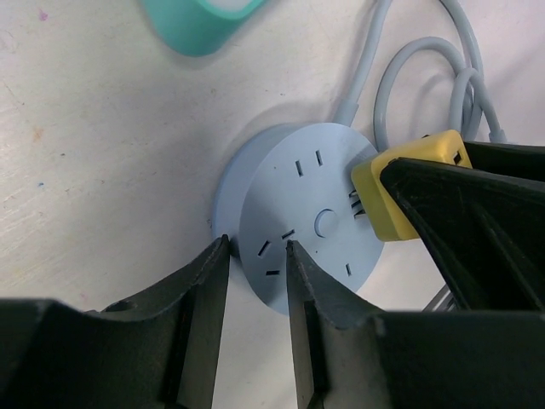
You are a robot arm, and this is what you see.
- Distance from camera to point <286, 54>: does it exceed 30 centimetres?
- no
- Where along the depth axis is point <504, 40>, counting from the camera? Say it as you would aloud.
- twenty-nine centimetres
- Estimate depth: point <266, 67>. Say it as you would aloud.
- seventeen centimetres
- What's the distance to point <113, 80> from the camera position? Say it as you would aloud.
- thirteen centimetres
